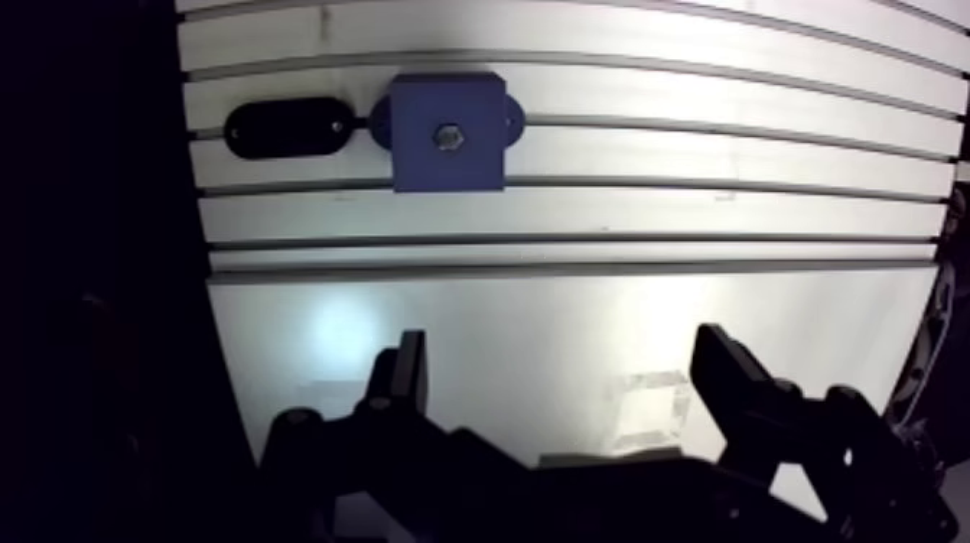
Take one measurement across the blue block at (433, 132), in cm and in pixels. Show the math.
Physical span ≈ 7.5 cm
Edges: (391, 132), (507, 132)
Span in pixels = 507 - 391 = 116 px
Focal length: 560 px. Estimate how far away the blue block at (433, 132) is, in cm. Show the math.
Depth = focal length · physical span / span in pixels = 560 · 7.5 / 116 = 36.2 cm
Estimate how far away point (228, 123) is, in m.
0.396
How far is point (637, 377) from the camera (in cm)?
52.1
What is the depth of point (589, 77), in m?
0.404
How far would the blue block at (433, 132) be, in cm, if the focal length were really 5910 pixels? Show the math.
Depth = focal length · physical span / span in pixels = 5910 · 7.5 / 116 = 382.1 cm
